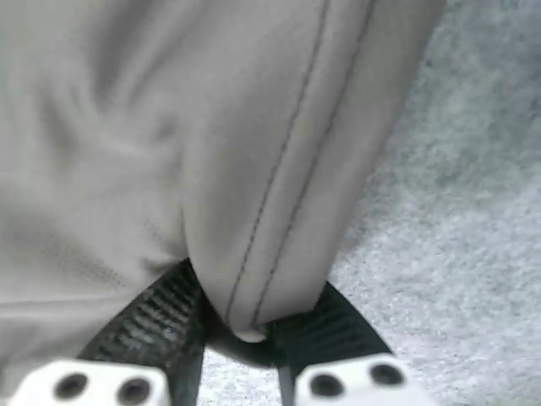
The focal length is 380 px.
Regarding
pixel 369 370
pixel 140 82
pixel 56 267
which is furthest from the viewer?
pixel 56 267

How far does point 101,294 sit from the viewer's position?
0.439 feet

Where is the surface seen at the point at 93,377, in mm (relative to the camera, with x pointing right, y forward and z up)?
(-33, 74, -34)

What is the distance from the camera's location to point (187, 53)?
97 millimetres

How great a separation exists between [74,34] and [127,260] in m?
0.069

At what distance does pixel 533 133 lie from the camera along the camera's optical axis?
95 mm

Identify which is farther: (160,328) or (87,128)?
(87,128)

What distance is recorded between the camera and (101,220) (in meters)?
0.125

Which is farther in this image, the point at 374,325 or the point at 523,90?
the point at 374,325

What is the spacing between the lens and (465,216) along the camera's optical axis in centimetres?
11.0

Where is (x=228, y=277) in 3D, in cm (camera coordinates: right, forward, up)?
(-1.1, 10.9, -2.2)

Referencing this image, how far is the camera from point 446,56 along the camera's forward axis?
8.3 centimetres

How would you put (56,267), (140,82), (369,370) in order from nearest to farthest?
(369,370)
(140,82)
(56,267)

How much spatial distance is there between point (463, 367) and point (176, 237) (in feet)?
0.427

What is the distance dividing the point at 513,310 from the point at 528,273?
0.064ft

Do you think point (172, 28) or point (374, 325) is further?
point (374, 325)

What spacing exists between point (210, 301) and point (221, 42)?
7.0 cm

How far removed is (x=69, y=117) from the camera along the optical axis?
0.110 m

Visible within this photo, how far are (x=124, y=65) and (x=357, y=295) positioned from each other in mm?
100

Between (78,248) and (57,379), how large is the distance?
0.063m

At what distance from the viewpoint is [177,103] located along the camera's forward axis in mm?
103

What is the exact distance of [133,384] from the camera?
0.074 meters

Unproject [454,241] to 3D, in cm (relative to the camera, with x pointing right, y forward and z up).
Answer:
(5.7, 11.6, -1.3)
